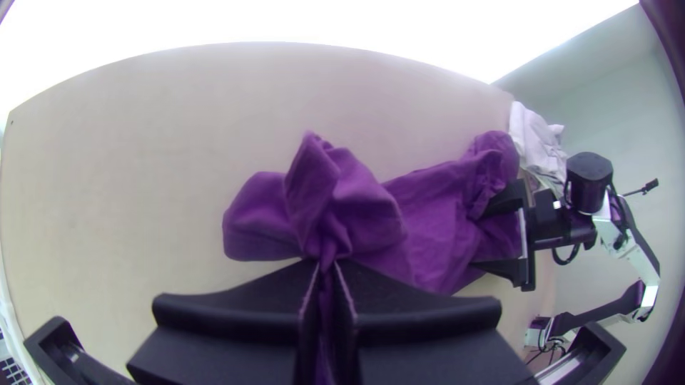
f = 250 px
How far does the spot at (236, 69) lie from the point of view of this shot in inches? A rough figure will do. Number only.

9

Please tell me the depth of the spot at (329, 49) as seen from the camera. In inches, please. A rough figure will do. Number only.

12

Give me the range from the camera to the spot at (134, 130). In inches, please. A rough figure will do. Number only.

7

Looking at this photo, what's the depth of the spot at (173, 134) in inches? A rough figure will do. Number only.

8

